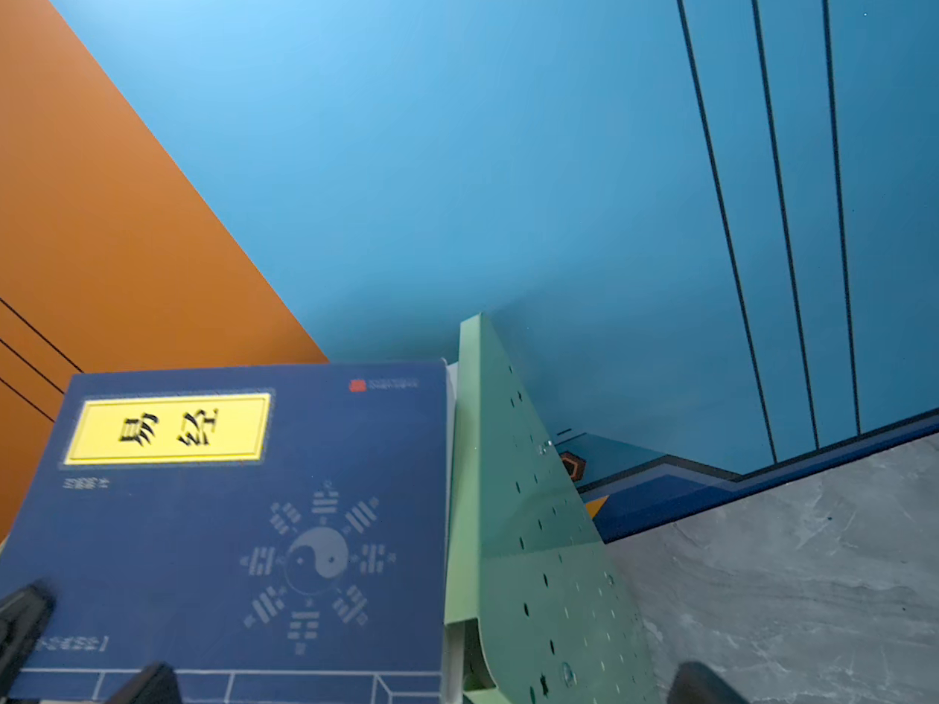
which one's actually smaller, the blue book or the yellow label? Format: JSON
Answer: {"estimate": "yellow label"}
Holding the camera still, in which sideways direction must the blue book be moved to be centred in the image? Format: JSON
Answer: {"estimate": "right"}
